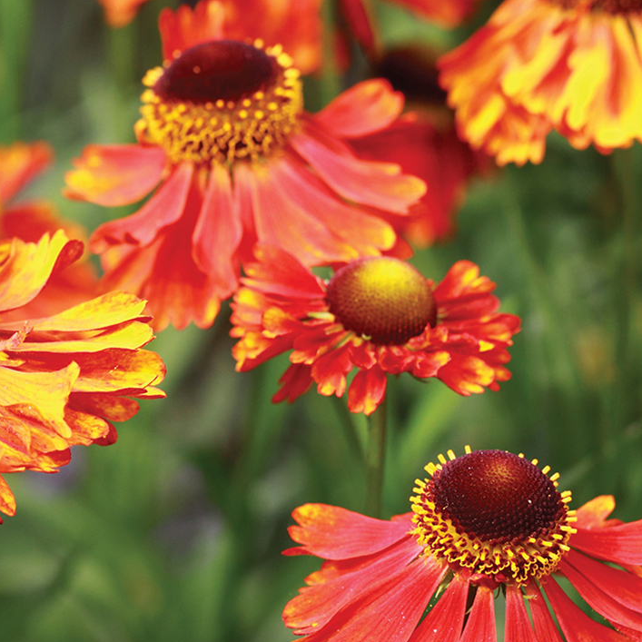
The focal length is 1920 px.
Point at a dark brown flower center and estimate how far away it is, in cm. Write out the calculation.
Position in the image: (497, 498)
Edge pixels: (429, 483), (567, 512)
Size in the image = sqrt((567 - 429)**2 + (512 - 483)**2) = 141 px
True size ~ 1.5 cm
Depth = focal length * true size / size in the image = 1920 * 1.5 / 141 = 20.4 cm
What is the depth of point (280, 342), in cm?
22.4
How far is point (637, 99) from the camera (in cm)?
25.7
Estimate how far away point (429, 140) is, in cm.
31.9
